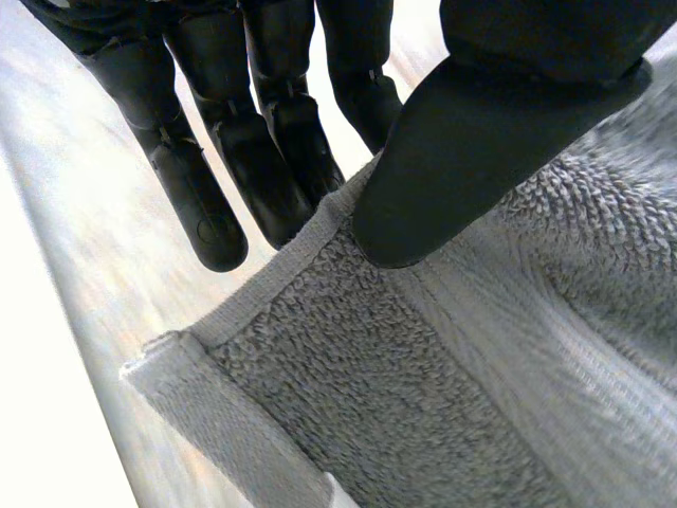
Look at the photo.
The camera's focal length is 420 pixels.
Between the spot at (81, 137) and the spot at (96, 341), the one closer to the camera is the spot at (96, 341).
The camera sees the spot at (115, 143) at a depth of 640 millimeters.
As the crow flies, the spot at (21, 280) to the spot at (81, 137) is 236 millimeters.
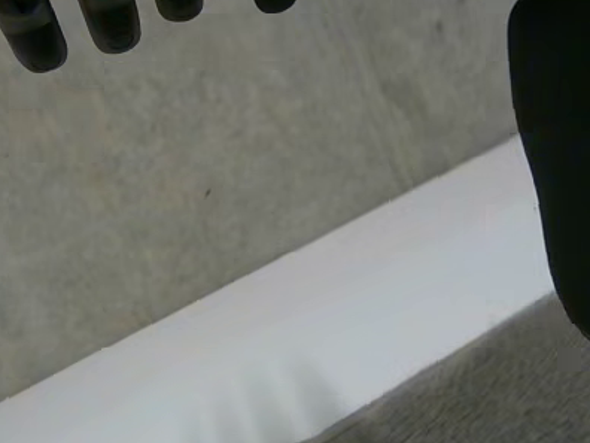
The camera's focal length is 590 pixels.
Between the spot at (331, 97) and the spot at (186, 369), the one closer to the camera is the spot at (186, 369).
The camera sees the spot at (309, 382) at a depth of 373 millimeters.
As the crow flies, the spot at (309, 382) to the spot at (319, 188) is 309 millimeters.
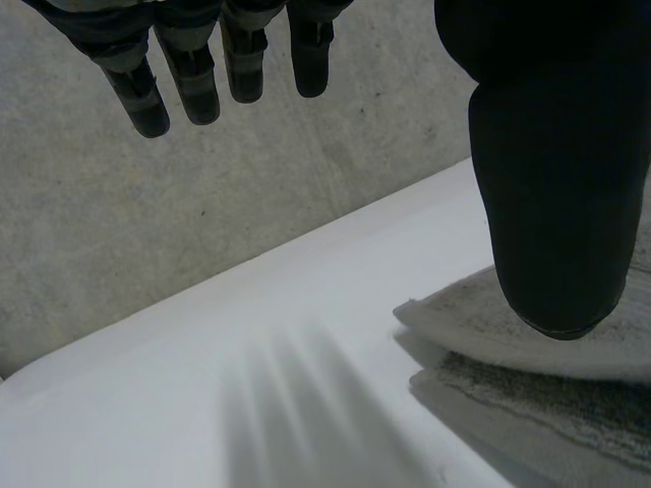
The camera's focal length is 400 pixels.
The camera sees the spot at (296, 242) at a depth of 651 millimeters.
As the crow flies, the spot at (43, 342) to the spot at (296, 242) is 406 millimeters.
